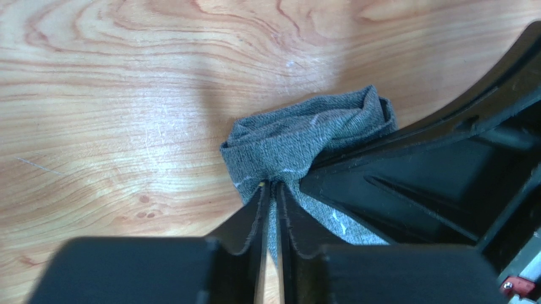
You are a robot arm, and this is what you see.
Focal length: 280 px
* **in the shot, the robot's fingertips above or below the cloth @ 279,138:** Below.
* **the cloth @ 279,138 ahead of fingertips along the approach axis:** 1 cm.
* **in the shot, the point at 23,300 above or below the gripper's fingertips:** Below.
